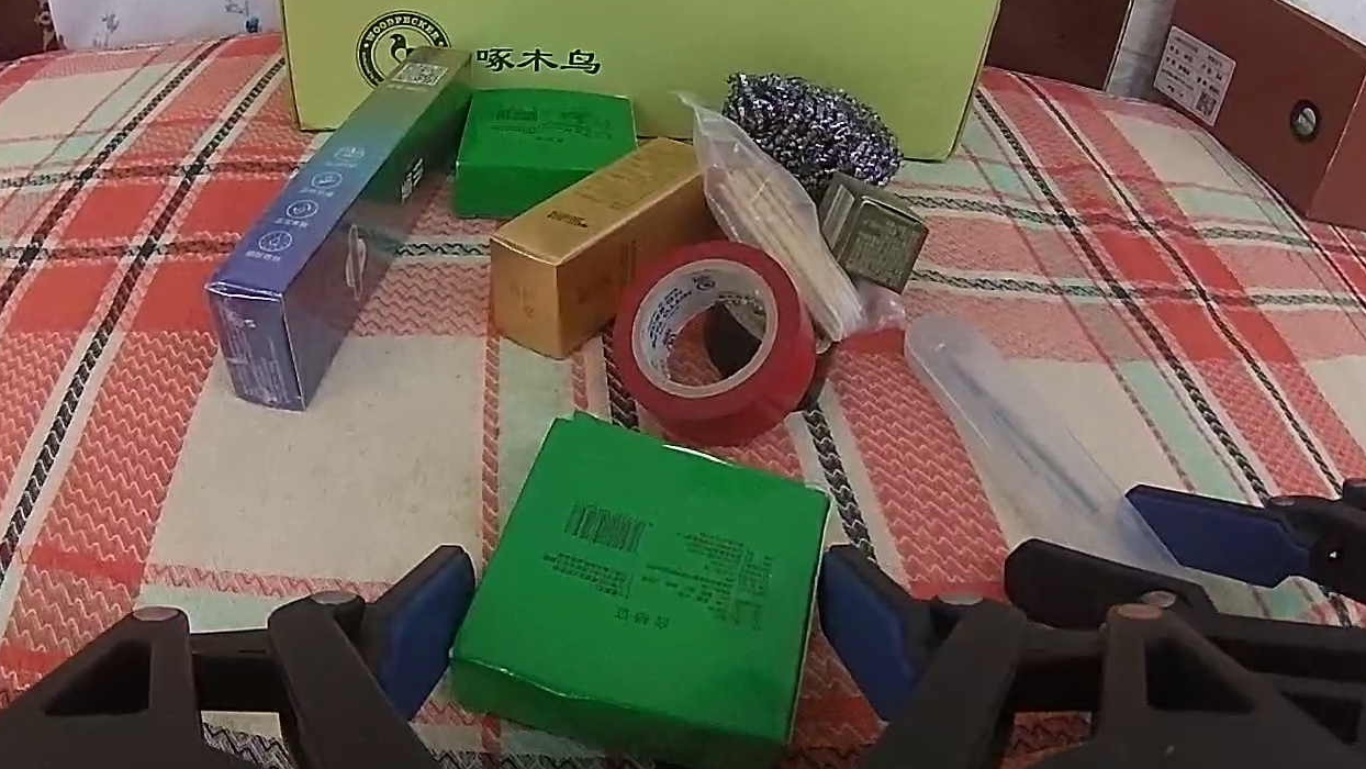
Q1. Any idea how wide the red tape roll is, in mm?
A1. 45

Q2. I'm wondering whether the lime green box at column 648, row 588 is less wide than 44 millimeters.
A2. Nope.

Q3. Distance of the red tape roll from the lens, in mm?
A3. 185

Q4. Of the two, the brown box at column 569, row 256 and the light green carton at column 648, row 12, which one is farther back?
A4. light green carton

